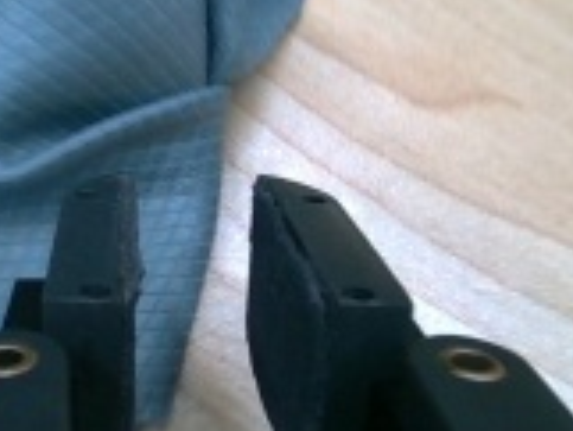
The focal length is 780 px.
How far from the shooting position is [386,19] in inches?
6.58

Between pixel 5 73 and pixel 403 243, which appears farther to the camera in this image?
pixel 403 243

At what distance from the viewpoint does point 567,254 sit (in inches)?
5.77

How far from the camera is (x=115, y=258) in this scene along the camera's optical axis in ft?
0.259

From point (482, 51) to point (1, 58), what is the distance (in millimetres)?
98

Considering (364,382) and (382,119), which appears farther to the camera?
(382,119)

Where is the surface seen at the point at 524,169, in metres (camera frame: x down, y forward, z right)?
(-0.008, 0.154, 0.043)

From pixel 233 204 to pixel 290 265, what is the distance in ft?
0.161

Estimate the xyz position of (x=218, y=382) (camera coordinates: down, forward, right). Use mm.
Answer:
(27, 123, -11)

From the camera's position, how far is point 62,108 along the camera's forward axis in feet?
0.380

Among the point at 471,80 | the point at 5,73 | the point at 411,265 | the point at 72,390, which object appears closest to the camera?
the point at 72,390

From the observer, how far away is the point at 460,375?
0.240 ft

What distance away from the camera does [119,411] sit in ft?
0.239

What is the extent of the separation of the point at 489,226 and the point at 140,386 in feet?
0.225

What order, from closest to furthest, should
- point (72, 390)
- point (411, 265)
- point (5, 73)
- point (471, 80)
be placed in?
point (72, 390), point (5, 73), point (411, 265), point (471, 80)

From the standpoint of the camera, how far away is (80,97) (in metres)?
0.117

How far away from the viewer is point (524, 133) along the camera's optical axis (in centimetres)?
15.8

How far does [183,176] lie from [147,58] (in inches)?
0.79

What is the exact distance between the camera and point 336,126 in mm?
153

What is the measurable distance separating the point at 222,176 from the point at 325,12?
0.165 feet

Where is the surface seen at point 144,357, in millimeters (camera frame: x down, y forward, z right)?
(22, 119, -22)

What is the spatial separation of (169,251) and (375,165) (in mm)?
47

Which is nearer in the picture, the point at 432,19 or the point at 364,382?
the point at 364,382
